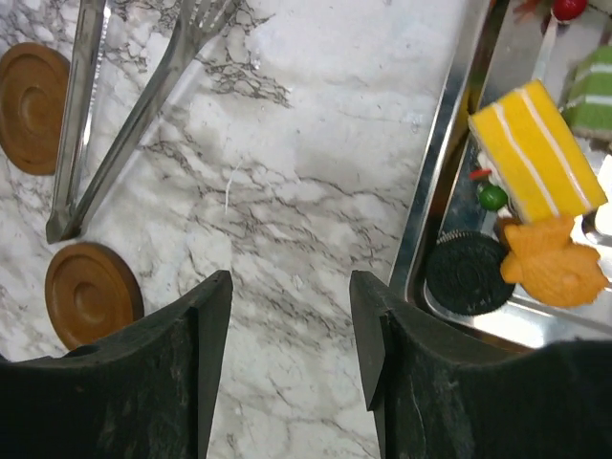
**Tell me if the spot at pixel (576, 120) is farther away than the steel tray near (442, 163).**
no

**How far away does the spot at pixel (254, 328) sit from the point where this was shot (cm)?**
roughly 27.6cm

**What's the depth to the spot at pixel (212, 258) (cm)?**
roughly 28.1cm

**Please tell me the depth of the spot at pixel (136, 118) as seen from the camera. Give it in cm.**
roughly 26.3cm

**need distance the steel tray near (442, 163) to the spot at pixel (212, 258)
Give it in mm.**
roughly 174mm

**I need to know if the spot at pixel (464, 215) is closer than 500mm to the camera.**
yes

